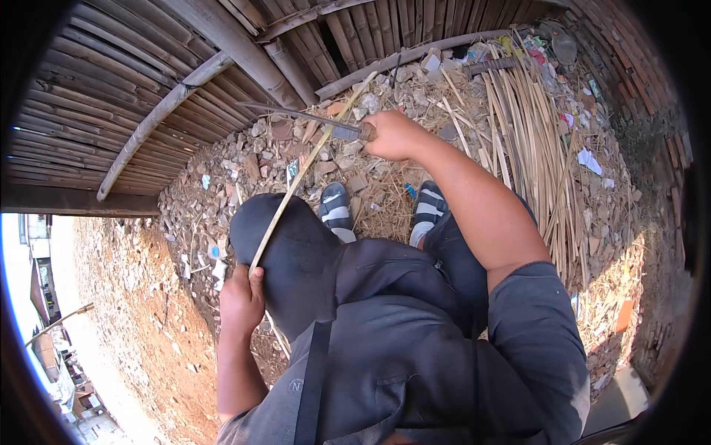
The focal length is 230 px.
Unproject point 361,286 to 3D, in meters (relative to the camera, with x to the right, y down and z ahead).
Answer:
(0.013, 0.100, 0.330)

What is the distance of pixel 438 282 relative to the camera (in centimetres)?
34.3

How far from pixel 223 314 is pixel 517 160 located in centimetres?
90.8

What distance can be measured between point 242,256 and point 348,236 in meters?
0.345

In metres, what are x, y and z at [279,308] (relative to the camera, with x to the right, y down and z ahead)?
(-0.137, 0.167, 0.389)

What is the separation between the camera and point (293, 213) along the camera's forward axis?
402mm

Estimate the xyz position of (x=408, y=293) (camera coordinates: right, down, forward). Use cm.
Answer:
(9.4, 12.5, 36.3)

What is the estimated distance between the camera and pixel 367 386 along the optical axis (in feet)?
0.628

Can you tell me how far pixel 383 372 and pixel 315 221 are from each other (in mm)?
289

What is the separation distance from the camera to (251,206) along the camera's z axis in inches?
14.81

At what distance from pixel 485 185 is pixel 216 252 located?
978mm

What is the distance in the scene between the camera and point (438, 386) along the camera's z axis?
0.165 metres

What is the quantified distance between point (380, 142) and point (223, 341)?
1.359ft

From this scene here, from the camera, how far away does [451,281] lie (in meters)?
0.363

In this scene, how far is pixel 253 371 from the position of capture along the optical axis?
0.992 ft

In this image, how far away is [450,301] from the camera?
0.346m

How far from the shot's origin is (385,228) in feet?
2.342
